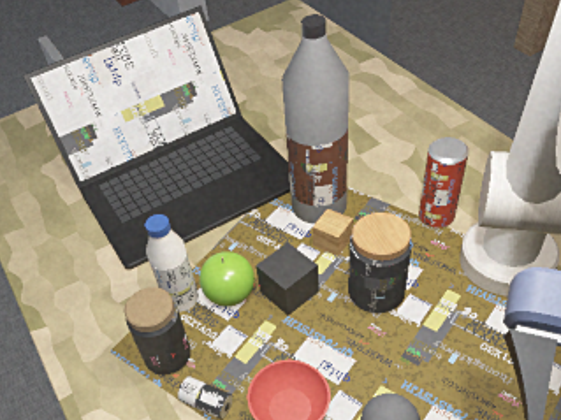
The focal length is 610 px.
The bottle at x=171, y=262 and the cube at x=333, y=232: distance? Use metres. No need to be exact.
0.24

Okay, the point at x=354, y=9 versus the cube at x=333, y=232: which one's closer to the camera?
cube at x=333, y=232

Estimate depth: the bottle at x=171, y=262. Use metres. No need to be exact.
0.79

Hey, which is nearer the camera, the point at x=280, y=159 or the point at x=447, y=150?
point at x=447, y=150

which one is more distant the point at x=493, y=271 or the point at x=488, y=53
point at x=488, y=53

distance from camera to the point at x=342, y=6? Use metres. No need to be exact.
2.57

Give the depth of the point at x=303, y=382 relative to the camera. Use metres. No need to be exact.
0.75

